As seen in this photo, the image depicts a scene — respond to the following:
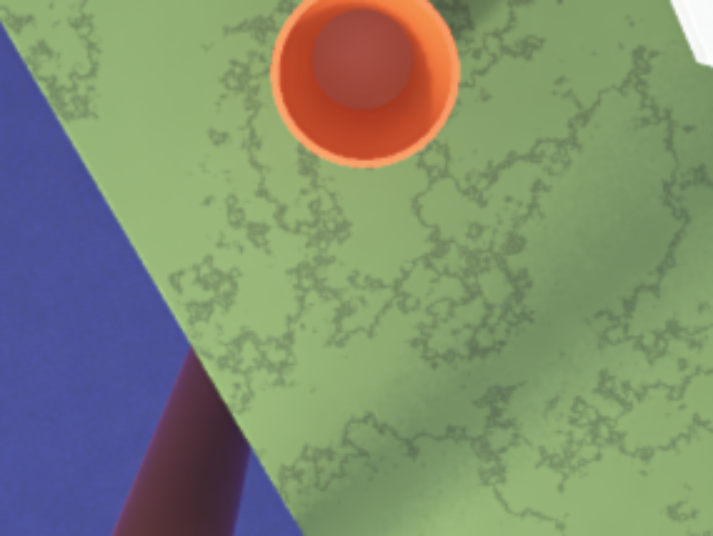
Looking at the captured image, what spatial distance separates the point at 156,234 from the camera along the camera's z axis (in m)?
0.509

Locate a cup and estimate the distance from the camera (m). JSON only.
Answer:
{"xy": [366, 73], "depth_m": 0.481}

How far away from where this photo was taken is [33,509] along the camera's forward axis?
1591 mm

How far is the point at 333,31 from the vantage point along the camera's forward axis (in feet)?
1.557

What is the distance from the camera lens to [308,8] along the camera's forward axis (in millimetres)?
404

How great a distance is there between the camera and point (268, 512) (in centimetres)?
159.6

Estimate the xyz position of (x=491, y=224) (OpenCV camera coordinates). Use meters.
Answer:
(0.070, -0.023, 0.509)

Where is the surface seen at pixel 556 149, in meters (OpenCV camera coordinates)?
(0.102, -0.061, 0.497)

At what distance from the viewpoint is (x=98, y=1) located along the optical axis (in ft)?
1.552

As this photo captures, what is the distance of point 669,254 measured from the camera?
51.4cm

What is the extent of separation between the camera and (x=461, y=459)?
548 millimetres
